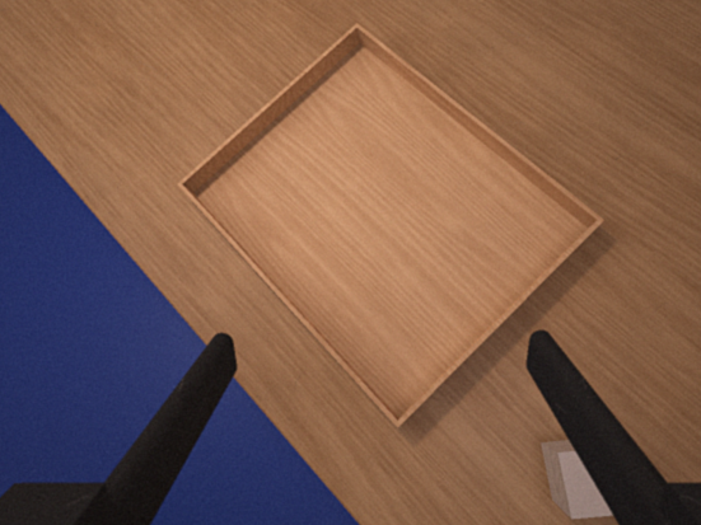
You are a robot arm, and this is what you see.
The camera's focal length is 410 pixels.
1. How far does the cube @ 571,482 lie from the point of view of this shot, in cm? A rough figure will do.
Its depth is about 28 centimeters.
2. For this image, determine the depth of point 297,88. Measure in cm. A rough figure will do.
Approximately 43 centimeters.
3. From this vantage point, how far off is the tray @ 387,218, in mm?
Looks like 391 millimeters.
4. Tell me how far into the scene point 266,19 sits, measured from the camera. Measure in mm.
About 477 millimeters.
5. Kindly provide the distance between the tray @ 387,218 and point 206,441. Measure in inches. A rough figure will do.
Roughly 46 inches in a straight line.
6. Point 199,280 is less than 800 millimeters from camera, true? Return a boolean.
true
